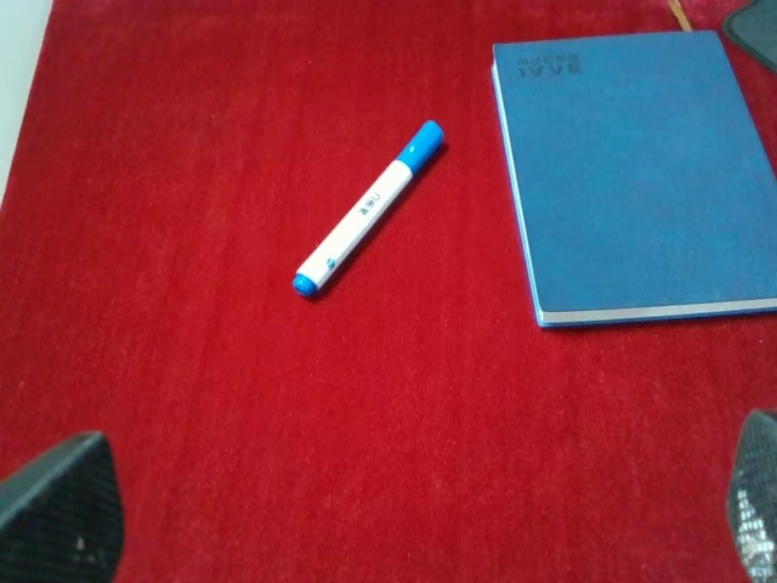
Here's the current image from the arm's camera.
> The blue notebook vs the pen, closer to tool tip? Format: JSON
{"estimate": "pen"}
